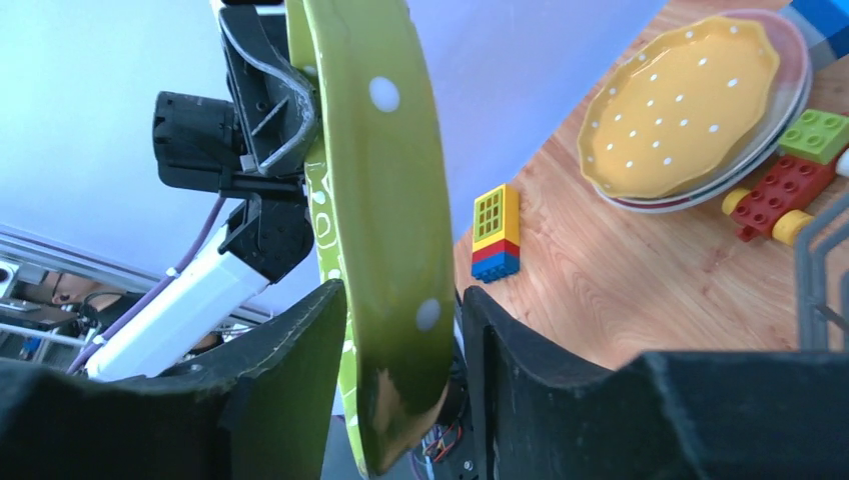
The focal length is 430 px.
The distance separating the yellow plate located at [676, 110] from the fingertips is 41 cm.
